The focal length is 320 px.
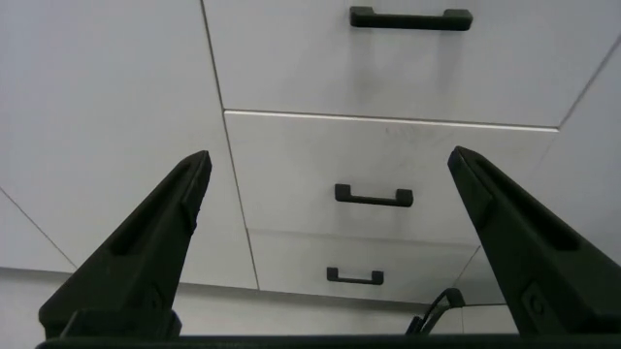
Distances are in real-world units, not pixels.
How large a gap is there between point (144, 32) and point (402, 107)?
0.253 metres

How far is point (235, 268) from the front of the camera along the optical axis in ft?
1.799

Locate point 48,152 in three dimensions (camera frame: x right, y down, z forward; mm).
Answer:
(-325, -31, 389)

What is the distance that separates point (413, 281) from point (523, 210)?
503 millimetres

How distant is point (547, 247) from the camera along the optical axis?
0.079 metres

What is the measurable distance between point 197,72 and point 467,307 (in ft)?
1.979

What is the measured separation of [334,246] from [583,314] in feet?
1.413

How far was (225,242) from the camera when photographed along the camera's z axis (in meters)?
0.498

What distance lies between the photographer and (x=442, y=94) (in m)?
0.310

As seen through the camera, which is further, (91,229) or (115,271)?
(91,229)

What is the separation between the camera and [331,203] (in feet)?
1.382

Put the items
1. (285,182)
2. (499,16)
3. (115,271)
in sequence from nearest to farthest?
(115,271) → (499,16) → (285,182)

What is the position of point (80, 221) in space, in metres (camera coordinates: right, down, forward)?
(-0.352, 0.068, 0.481)

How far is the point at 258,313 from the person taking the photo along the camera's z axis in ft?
2.108

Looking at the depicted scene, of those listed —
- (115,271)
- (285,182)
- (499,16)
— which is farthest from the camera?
(285,182)

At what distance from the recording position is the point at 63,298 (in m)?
0.067

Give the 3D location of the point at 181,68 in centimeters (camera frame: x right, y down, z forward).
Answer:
(-12.3, -10.5, 30.3)

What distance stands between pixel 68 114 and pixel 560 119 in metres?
0.528

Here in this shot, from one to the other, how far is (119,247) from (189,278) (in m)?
0.555

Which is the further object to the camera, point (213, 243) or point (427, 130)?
point (213, 243)

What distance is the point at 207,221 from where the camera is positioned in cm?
46.4

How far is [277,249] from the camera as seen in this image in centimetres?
50.2
